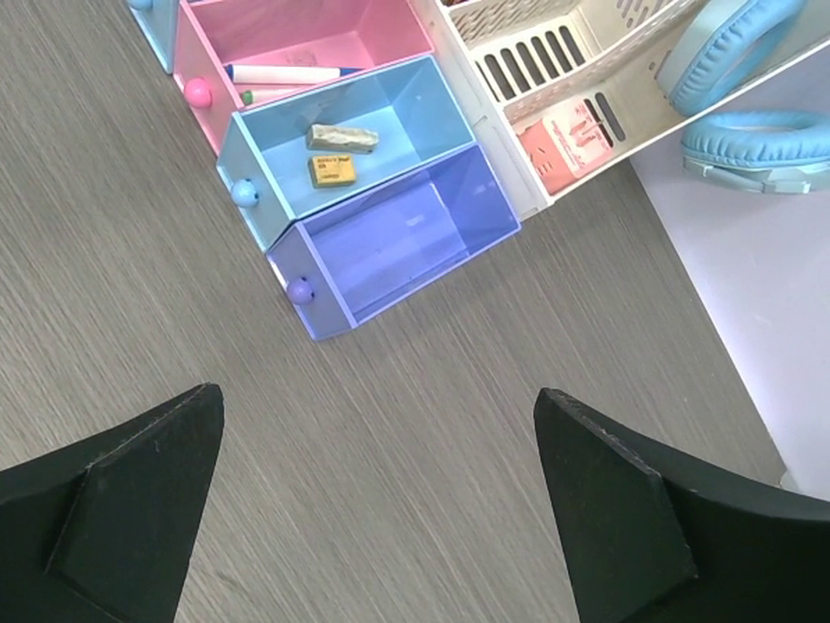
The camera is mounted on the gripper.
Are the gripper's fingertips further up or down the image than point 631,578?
up
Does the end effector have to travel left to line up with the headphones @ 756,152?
no
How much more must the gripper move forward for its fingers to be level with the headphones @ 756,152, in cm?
29.7 cm
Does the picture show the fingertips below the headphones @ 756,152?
yes
